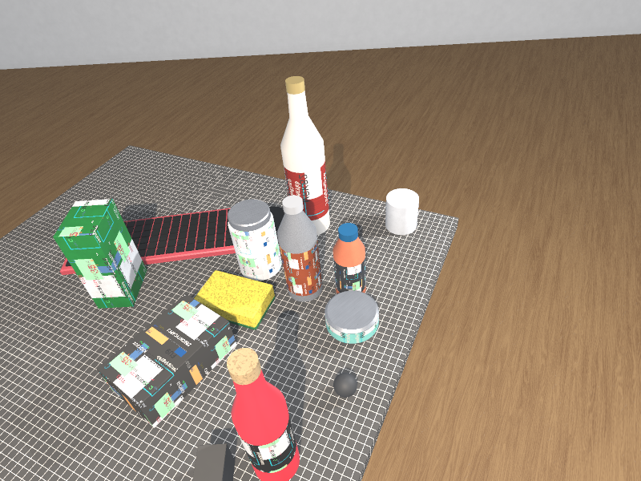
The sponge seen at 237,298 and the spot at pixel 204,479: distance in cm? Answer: It comes to 28.7 cm.
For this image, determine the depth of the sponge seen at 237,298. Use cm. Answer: It's about 75.1 cm away.
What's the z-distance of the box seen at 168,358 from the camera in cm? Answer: Depth: 64.0 cm.
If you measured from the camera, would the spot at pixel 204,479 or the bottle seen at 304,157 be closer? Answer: Pretty sure it's the spot at pixel 204,479.
